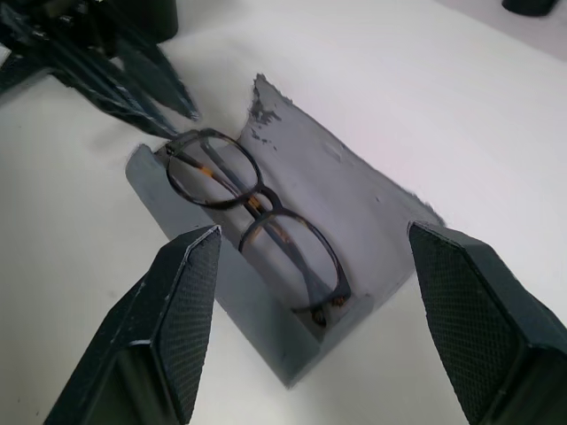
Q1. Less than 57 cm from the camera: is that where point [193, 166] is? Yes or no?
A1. Yes

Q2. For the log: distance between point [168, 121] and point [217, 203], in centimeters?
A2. Approximately 6.7 cm

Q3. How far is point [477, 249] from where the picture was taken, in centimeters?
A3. Approximately 7.4 cm

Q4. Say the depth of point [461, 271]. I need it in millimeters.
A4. Approximately 74 mm

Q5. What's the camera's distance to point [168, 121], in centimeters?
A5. Approximately 16.0 cm

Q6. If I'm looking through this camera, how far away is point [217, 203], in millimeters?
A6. Approximately 216 mm

